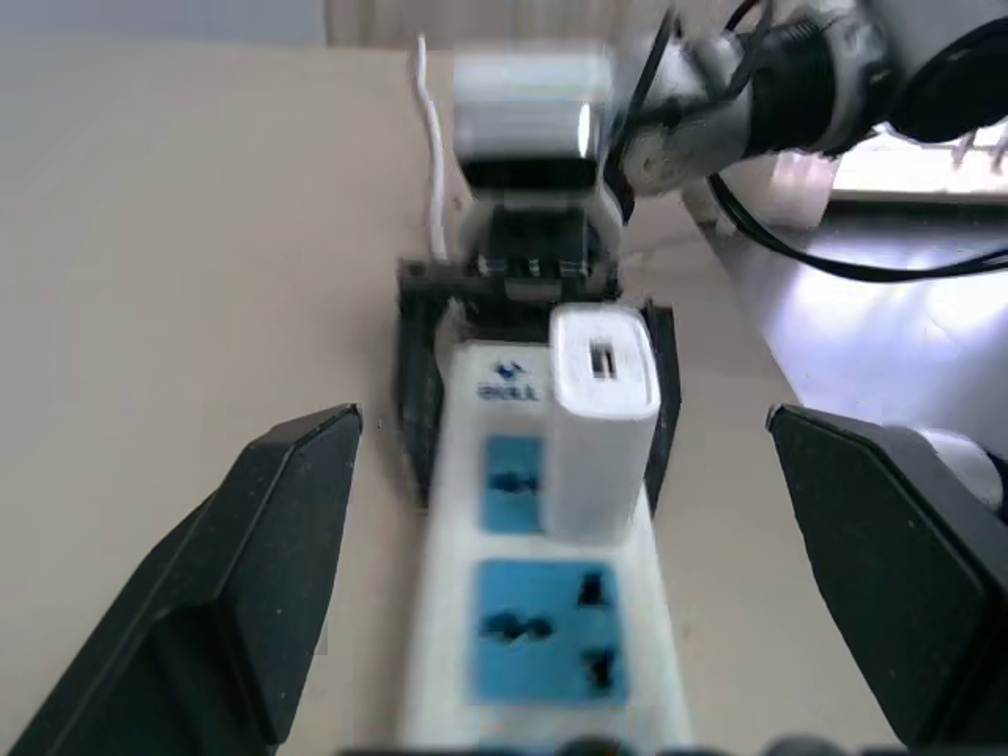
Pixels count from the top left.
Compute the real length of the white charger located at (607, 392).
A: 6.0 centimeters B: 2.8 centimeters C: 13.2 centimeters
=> A: 6.0 centimeters
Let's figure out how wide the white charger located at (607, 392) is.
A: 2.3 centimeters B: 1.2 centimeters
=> A: 2.3 centimeters
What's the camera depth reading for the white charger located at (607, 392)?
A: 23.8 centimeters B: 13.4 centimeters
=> B: 13.4 centimeters
